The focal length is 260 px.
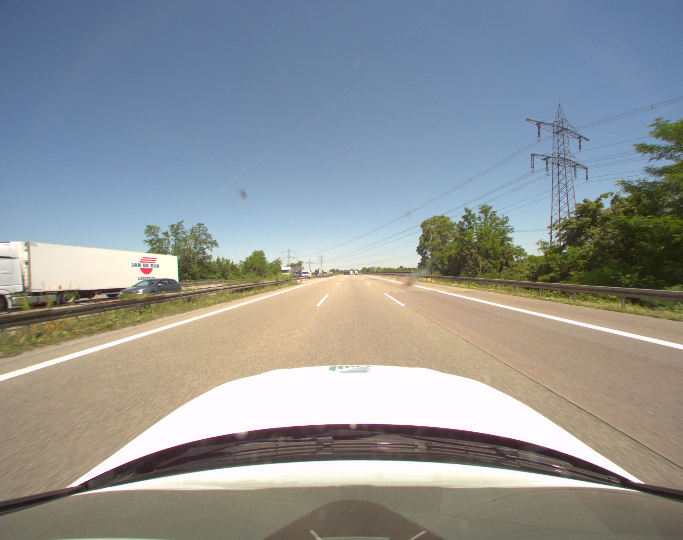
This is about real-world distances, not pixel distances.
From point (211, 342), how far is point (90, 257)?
21.2 metres

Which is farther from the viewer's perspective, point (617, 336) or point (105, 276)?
point (105, 276)

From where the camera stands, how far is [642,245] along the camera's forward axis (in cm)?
1298

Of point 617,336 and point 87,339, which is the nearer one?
point 617,336

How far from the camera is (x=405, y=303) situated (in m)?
11.7

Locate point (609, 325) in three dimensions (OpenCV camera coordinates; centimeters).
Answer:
(678, 145, 658)

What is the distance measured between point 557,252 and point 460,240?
48.2 ft

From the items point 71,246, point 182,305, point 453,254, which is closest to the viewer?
point 182,305

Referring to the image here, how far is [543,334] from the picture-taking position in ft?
19.2

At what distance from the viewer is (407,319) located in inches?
312

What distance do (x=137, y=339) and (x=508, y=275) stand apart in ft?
96.7

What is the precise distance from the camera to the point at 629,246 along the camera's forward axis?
13594 mm

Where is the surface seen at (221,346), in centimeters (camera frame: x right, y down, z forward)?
(-266, 165, 546)

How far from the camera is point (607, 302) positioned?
1154cm

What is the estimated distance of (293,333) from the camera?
6.45 meters

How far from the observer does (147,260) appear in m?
24.7

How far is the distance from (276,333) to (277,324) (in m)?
1.22

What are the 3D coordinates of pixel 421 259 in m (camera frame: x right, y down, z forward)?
(19.37, -2.31, 65.84)

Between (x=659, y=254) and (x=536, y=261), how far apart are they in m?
6.70

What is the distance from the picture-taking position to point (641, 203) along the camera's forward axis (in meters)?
14.9

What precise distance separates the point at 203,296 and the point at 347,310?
8807mm

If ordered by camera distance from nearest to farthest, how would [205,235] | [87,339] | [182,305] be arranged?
[87,339], [182,305], [205,235]

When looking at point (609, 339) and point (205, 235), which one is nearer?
point (609, 339)
